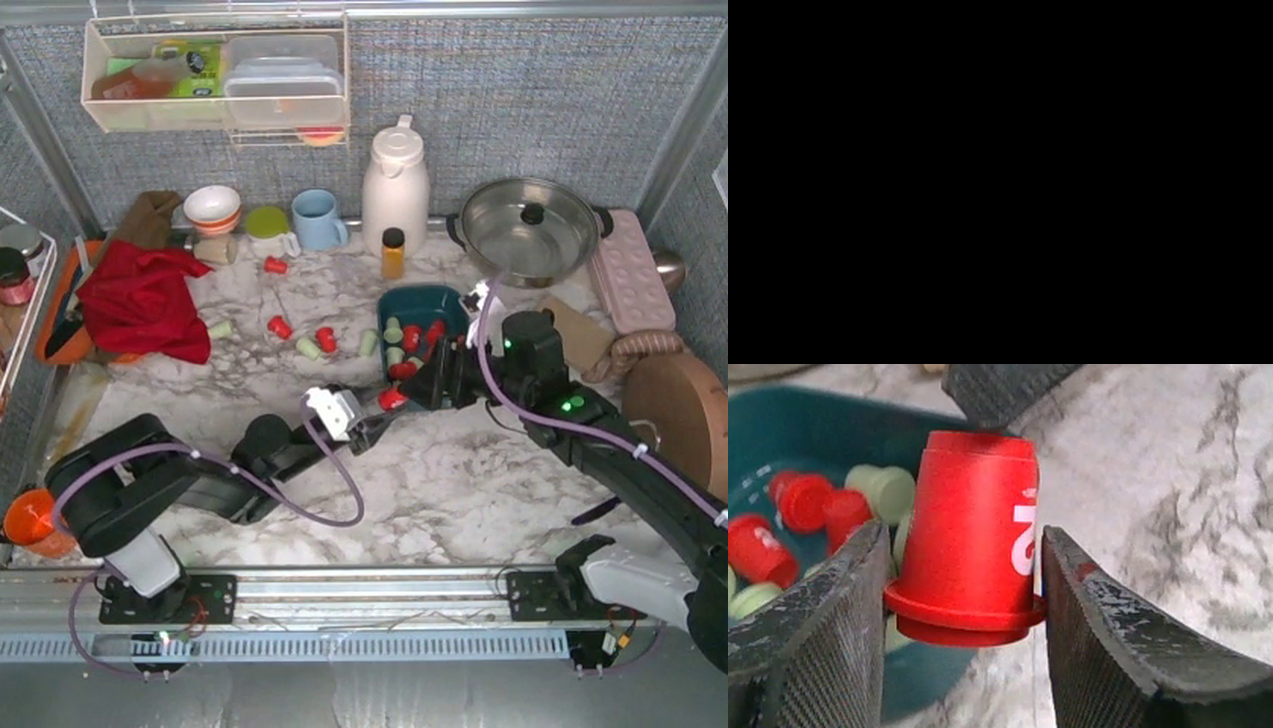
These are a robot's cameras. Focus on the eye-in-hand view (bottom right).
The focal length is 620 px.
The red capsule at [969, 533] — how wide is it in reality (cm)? ~2.9 cm
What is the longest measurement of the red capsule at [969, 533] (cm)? ~4.7 cm
